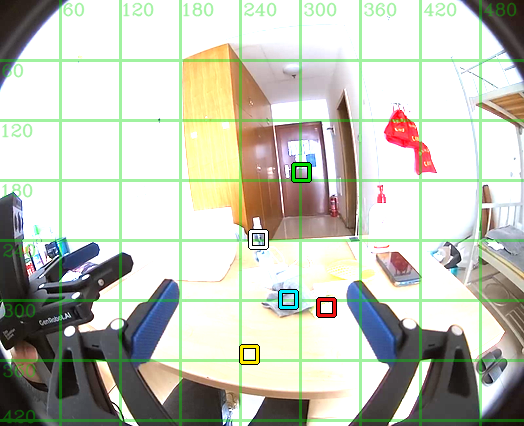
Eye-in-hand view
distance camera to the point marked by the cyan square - 0.351m
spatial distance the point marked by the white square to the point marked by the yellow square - 0.359m
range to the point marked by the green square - 4.115m
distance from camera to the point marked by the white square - 0.583m
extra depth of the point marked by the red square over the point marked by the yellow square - 0.061m
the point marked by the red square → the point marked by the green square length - 4.052m
